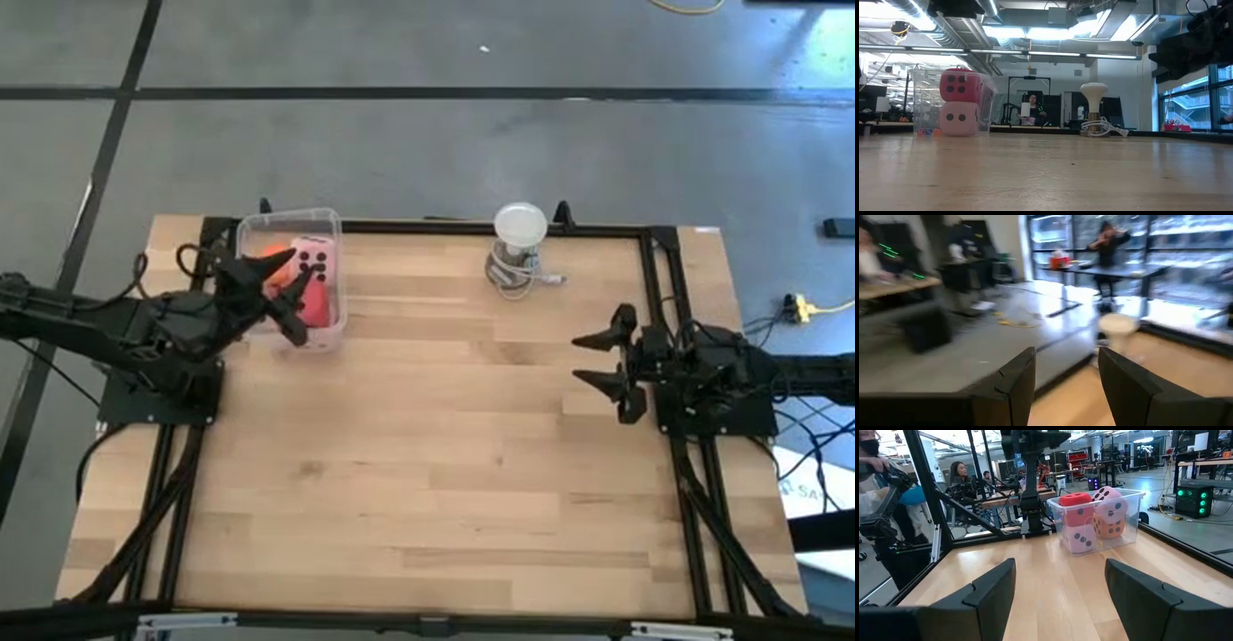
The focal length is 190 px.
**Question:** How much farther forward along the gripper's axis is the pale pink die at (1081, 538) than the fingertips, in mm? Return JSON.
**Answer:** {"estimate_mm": 400}

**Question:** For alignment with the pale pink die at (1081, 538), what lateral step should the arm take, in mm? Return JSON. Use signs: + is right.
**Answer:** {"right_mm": 91}

